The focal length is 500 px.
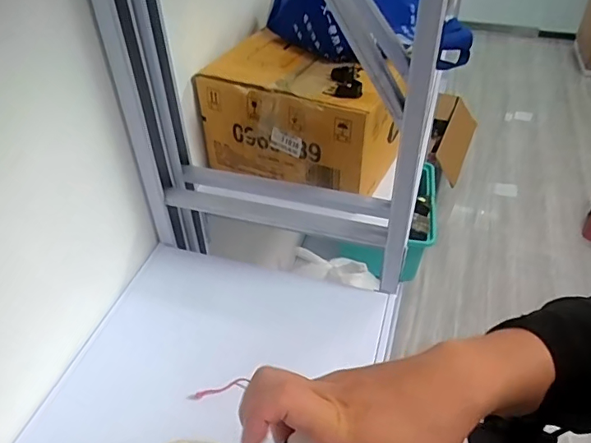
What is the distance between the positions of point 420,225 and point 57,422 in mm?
1321

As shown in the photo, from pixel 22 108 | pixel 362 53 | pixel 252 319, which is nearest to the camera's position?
pixel 362 53

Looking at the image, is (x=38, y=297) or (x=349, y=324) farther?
(x=349, y=324)

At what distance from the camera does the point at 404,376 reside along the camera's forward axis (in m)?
0.32

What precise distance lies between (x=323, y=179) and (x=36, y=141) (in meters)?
0.46

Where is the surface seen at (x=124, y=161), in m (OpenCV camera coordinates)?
(-0.252, -0.089, 0.727)

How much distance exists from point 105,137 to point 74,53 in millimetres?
124

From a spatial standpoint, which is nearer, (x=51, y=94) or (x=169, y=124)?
(x=51, y=94)

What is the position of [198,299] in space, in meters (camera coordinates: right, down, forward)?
(-0.146, 0.118, 0.748)

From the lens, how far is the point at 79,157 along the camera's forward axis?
67.9 centimetres

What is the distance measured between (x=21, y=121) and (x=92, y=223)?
17.4cm

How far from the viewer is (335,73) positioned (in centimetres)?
88.6

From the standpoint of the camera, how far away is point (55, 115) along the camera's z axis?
637 millimetres

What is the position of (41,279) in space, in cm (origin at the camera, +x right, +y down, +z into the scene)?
(-35.1, 8.1, 68.4)

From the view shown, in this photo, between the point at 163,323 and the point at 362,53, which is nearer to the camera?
the point at 362,53

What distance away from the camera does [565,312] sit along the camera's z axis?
1.243ft

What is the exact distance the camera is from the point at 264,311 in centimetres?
76.3

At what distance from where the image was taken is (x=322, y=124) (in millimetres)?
800

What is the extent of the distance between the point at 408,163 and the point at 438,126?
1.94 meters

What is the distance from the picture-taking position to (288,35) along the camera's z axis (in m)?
1.00

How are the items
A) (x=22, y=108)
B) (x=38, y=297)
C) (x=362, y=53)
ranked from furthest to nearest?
(x=38, y=297) → (x=22, y=108) → (x=362, y=53)

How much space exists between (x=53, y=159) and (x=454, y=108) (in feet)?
7.21

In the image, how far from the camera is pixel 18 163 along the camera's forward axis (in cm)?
63.2
